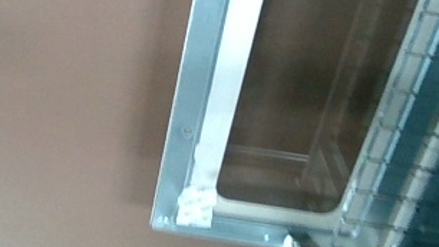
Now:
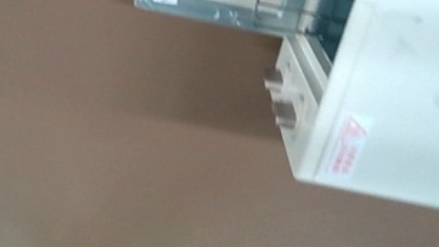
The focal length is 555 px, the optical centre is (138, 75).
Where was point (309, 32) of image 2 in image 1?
out of view
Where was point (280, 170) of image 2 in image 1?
out of view
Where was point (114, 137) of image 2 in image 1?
out of view
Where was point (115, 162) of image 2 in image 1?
out of view
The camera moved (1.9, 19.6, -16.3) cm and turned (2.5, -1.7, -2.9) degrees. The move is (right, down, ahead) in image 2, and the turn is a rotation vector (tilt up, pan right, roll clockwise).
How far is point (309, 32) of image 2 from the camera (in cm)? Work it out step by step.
In image 1: out of view, so can't triangulate
Depth ≈ 53.9 cm
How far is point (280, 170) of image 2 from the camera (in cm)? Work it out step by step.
In image 1: out of view, so can't triangulate
Depth ≈ 65.8 cm
